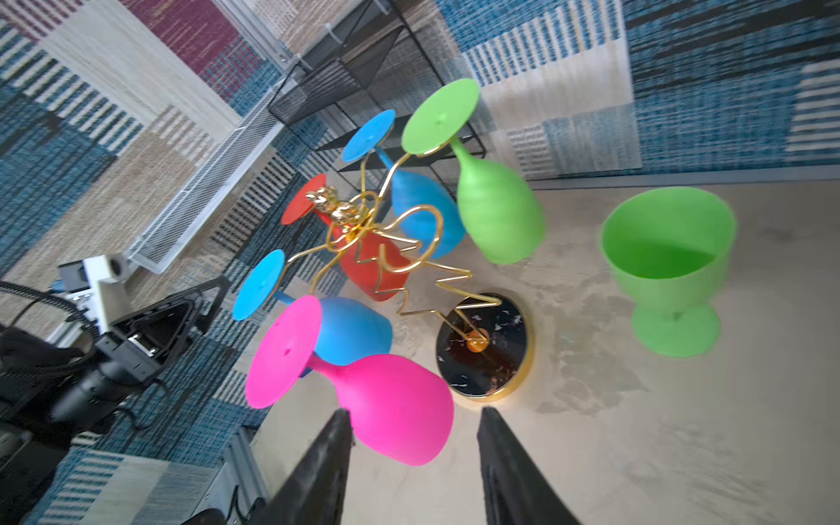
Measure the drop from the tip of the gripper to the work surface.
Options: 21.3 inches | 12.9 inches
12.9 inches
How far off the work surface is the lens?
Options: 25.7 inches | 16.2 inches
16.2 inches
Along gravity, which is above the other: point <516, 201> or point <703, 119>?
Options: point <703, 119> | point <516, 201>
point <516, 201>
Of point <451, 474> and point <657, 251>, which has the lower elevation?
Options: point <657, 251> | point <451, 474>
point <451, 474>
